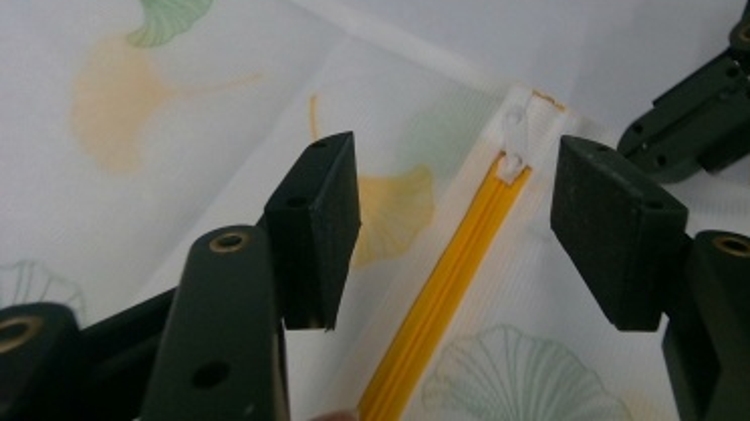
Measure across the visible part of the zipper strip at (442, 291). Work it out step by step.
Physical size: about 1.1 cm
Edges: (426, 282), (460, 301)
Apparent size = sqrt((460 - 426)^2 + (301 - 282)^2) = 39 px
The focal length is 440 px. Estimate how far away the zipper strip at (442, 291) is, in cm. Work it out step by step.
Depth = focal length * physical size / apparent size = 440 * 1.1 / 39 = 12.4 cm
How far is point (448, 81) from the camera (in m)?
0.15
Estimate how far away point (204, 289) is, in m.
0.06
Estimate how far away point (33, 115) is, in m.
0.14
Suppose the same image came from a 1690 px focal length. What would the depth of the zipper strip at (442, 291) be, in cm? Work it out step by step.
Depth = focal length * physical size / apparent size = 1690 * 1.1 / 39 = 47.7 cm
